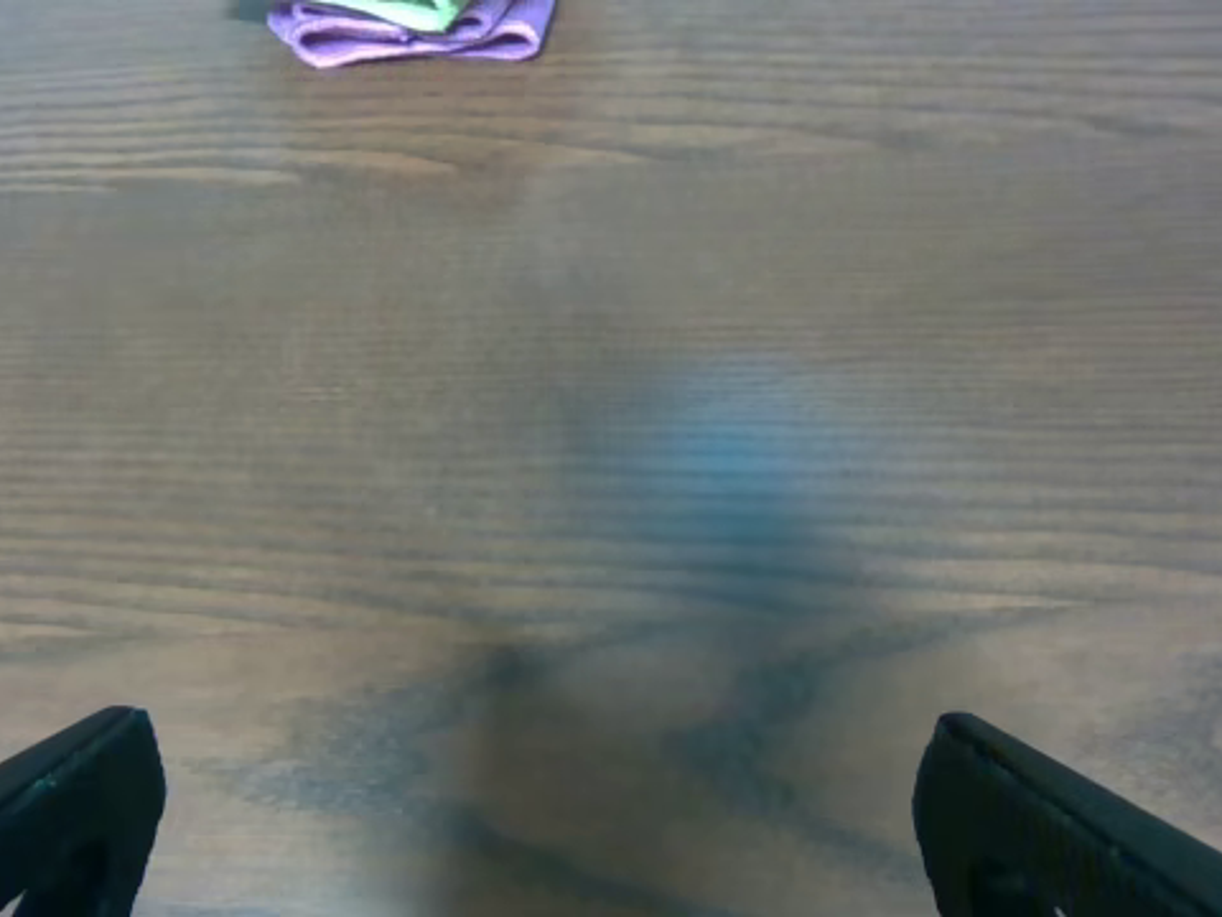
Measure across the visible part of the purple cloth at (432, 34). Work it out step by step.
Physical size ~ 11.2 cm
Edge pixels: (276, 34), (546, 34)
Size in pixels = 546 - 276 = 270 px
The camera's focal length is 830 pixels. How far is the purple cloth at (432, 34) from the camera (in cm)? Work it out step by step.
Depth = focal length * physical size / size in pixels = 830 * 11.2 / 270 = 34.4 cm
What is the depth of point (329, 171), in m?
0.318
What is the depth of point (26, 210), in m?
0.318
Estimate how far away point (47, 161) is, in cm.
33.2
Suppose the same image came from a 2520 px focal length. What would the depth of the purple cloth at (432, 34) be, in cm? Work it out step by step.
Depth = focal length * physical size / size in pixels = 2520 * 11.2 / 270 = 104.5 cm
